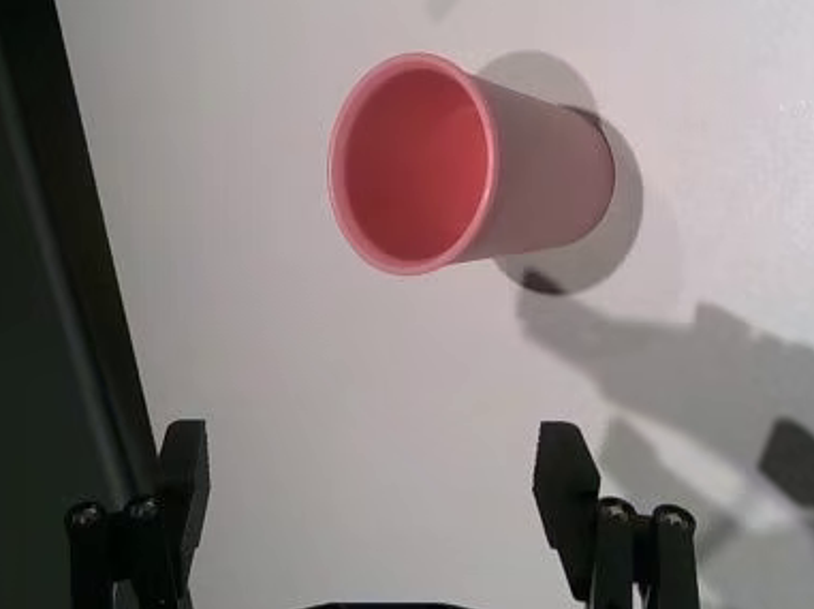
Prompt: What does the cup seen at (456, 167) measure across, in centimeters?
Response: My estimate is 5.9 cm.

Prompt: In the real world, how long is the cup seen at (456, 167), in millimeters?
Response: Probably 96 mm.

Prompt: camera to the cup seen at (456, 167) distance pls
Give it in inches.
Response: Roughly 12.0 in.

